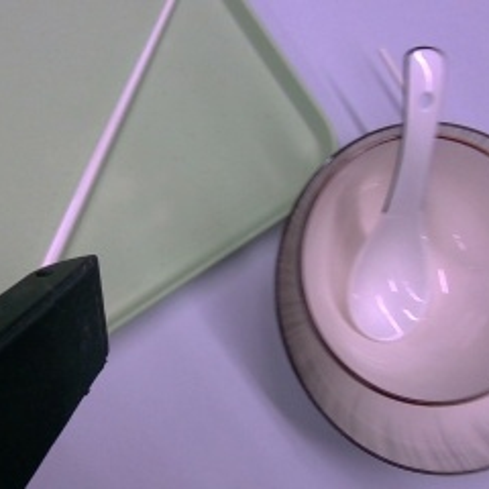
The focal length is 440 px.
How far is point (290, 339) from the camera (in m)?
0.21
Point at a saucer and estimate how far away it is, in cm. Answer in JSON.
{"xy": [418, 437], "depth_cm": 22.4}
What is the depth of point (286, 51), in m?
0.27
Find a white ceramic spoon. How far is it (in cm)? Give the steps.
Position in the image: (396, 253)
Edges: (376, 339), (443, 68)
Span in pixels = √((443 − 376)² + (339 − 68)²) = 279 px
Physical span ≈ 12.9 cm
Depth = focal length × physical span / span in pixels = 440 × 12.9 / 279 = 20.3 cm
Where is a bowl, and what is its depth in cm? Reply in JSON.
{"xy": [461, 306], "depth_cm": 23.2}
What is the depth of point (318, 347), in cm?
21.5
